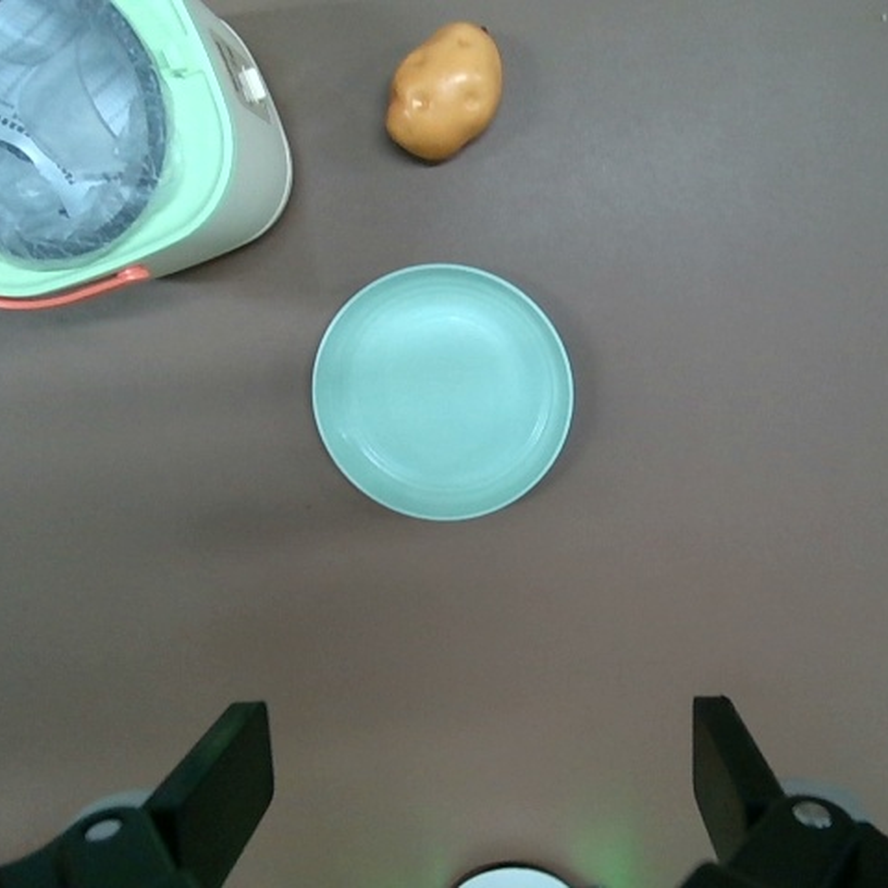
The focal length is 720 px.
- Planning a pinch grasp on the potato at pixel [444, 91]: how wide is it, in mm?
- 89 millimeters.
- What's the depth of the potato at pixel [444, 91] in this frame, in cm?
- 46.1 centimeters.
